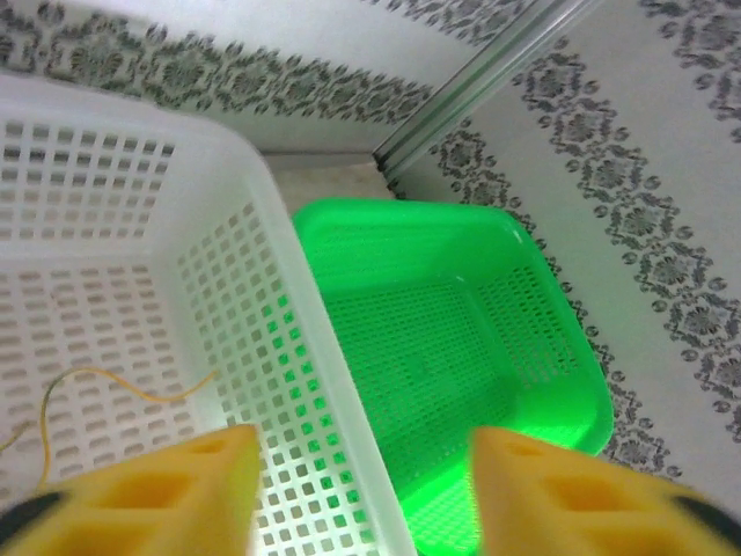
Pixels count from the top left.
[INFO] the white basket at pixel (155, 269) vs the green basket at pixel (459, 333) gripper proximity: the white basket
